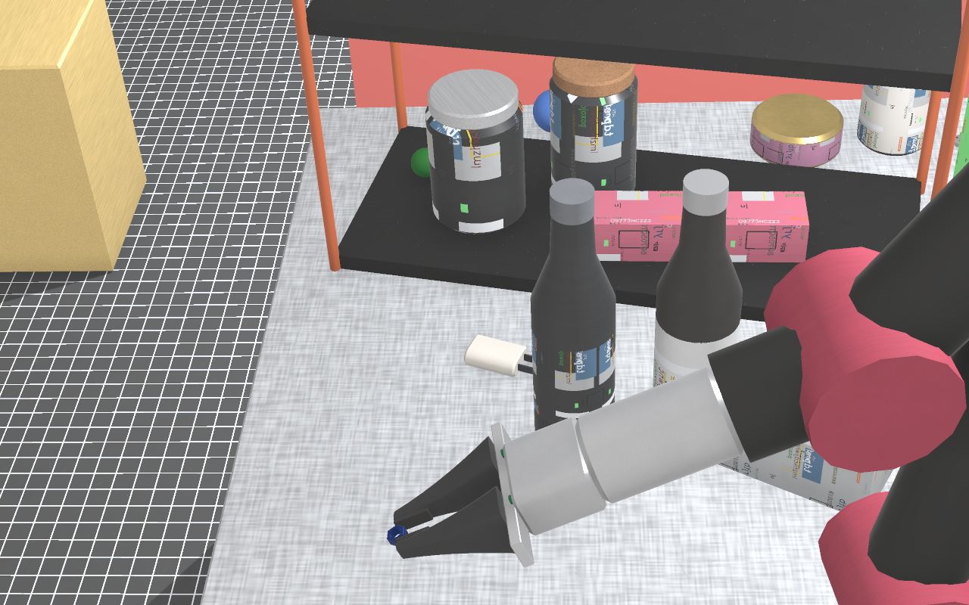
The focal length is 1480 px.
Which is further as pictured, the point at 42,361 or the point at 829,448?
the point at 42,361

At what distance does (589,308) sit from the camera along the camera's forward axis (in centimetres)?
101.5

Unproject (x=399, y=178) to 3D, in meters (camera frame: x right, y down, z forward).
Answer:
(-0.079, -0.116, 1.380)

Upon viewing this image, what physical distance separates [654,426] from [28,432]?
1579 millimetres

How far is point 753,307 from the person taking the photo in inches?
47.86

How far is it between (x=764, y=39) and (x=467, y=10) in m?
0.227

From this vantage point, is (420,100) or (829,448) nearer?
(829,448)

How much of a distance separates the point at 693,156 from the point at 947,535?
0.649 metres

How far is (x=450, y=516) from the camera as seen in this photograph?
0.766 meters

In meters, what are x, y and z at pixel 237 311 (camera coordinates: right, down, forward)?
(-0.385, 0.015, 2.314)

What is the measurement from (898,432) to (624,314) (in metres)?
0.528

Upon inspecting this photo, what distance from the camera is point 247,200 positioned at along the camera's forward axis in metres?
2.544

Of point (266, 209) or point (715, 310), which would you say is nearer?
point (715, 310)

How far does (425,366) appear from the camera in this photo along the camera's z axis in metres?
1.199

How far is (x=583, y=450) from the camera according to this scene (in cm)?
74.6

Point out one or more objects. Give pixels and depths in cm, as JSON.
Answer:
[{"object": "nut", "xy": [395, 532], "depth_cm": 78.7}, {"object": "plug", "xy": [497, 356], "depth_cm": 118.1}]

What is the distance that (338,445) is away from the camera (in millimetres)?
1135

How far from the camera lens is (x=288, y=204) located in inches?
99.55
